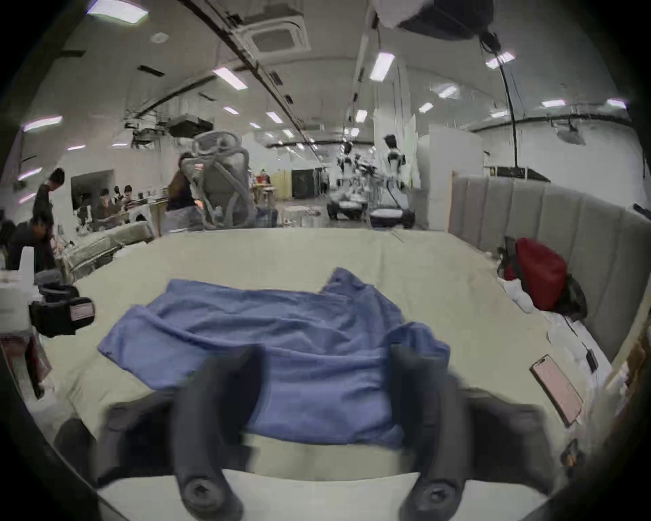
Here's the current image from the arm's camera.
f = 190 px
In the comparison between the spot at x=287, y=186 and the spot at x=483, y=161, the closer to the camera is the spot at x=483, y=161.
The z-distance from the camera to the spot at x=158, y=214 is 1.88 m.
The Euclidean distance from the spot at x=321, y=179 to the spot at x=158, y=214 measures 5.64 m.
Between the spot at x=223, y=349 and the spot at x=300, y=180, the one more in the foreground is the spot at x=223, y=349.
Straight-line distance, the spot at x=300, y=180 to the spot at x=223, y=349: 7.04 m.
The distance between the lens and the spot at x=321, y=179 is 6.58 m.
